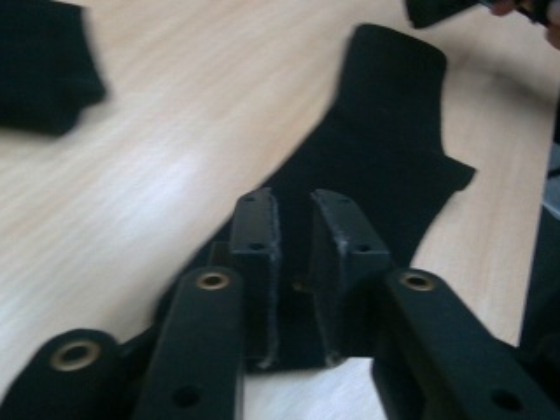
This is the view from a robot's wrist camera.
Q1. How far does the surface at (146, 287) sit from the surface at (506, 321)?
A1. 7 inches

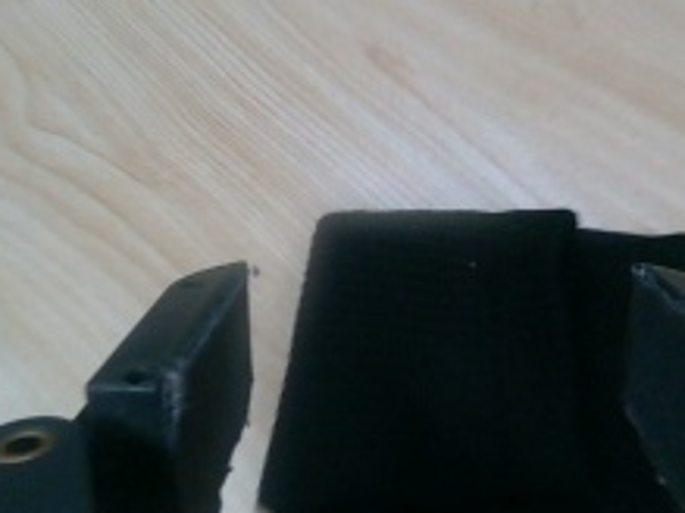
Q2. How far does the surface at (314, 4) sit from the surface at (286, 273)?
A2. 5 inches

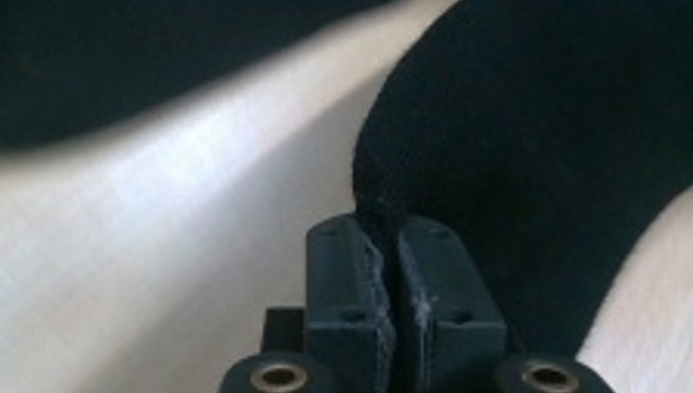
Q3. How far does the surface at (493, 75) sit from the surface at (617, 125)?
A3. 2 inches

